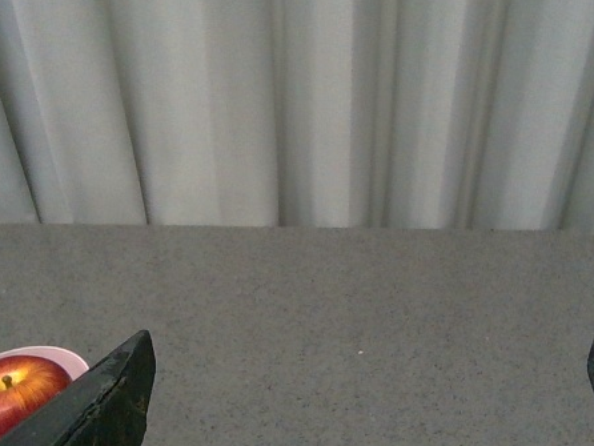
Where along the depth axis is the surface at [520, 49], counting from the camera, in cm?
Roughly 61.1 cm
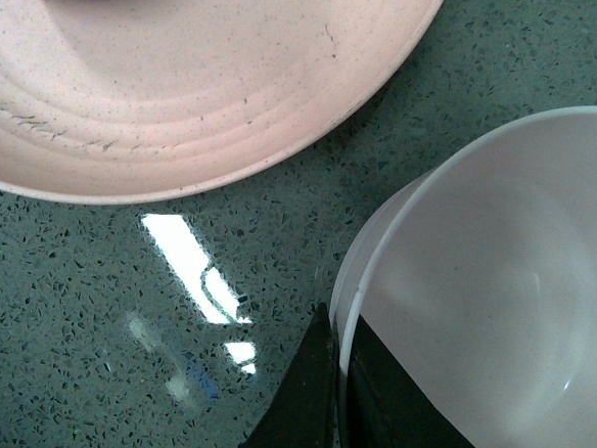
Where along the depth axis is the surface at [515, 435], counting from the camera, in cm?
Roughly 13.6 cm
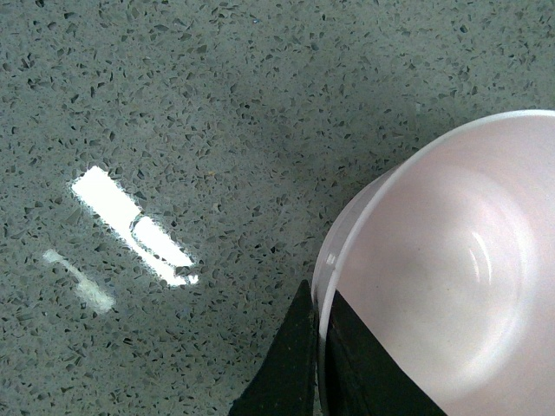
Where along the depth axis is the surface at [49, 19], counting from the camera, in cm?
Roughly 11.6 cm
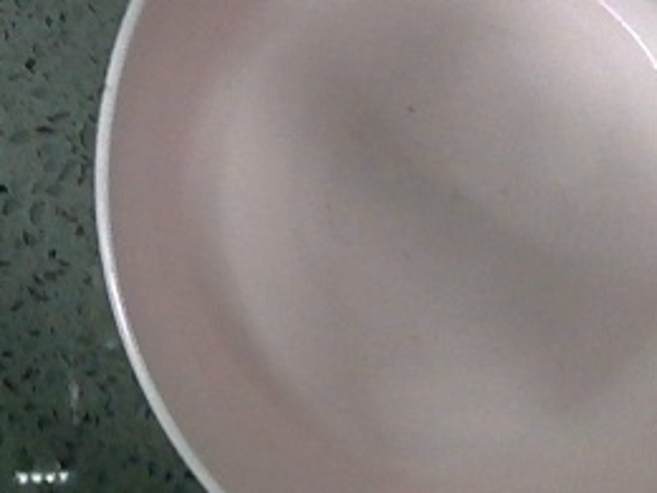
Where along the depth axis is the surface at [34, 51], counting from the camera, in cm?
Roughly 16.2 cm
